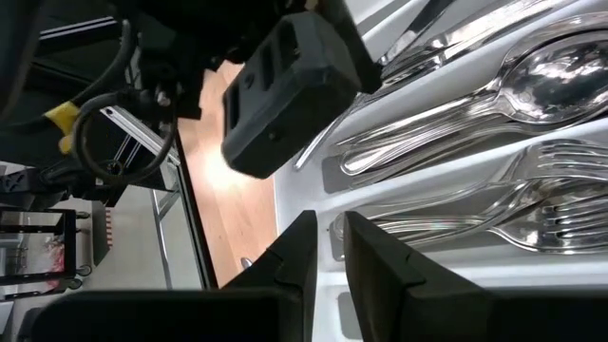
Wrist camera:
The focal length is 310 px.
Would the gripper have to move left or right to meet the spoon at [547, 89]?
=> right
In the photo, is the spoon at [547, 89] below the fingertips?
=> no
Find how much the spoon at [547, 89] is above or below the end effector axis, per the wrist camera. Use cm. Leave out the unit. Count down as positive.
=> -4.1
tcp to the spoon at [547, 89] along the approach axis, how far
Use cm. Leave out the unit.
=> 5.9
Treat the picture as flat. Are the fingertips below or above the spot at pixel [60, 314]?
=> above
